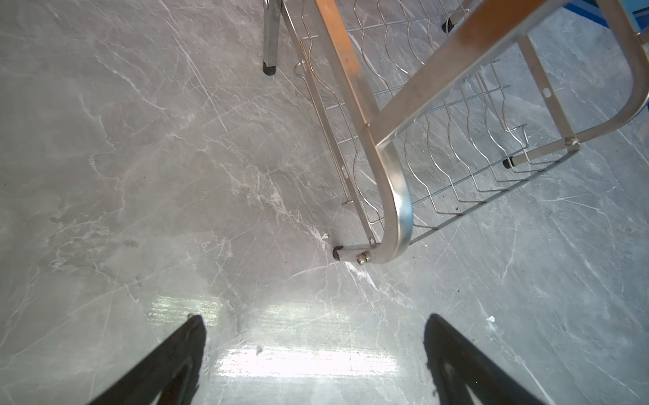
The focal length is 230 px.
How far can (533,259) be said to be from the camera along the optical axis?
13.02 inches

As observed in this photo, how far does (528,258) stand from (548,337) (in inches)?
3.94

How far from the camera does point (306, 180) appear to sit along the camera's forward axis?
0.270 metres

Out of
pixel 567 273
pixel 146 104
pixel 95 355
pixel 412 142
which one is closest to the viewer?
pixel 95 355

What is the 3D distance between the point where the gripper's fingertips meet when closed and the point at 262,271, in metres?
0.158

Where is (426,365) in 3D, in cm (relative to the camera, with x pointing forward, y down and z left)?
(26.6, 18.3, -12.9)

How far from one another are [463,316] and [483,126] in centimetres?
26.8

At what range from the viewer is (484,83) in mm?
374

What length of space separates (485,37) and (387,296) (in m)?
0.250

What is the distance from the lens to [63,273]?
0.200 m

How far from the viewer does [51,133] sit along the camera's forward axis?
0.216 meters

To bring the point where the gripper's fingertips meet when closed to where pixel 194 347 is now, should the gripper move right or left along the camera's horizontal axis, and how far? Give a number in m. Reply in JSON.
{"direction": "left", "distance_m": 0.044}

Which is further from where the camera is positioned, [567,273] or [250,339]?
[567,273]

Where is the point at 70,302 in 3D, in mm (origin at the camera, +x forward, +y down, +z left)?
(197, 84, 214)

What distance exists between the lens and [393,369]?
25.6 cm

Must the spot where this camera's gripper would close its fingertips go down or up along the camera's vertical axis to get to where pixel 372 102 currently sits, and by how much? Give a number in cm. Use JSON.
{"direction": "up", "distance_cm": 10.2}

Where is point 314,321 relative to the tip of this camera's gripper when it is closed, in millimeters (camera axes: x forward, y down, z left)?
(150, 72, 2)

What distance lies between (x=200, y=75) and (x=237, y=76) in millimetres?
40

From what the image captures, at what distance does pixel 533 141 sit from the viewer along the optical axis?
38.0 cm

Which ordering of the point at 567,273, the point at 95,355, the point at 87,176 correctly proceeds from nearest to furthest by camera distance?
the point at 95,355 → the point at 87,176 → the point at 567,273

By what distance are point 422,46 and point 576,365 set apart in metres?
0.483

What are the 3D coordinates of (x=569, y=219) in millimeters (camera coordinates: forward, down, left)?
(364, 32, -405)

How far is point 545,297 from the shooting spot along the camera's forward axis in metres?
0.324

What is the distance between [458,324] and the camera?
0.285m

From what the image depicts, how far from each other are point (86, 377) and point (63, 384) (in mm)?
15

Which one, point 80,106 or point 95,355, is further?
point 80,106

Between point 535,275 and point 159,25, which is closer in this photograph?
point 159,25
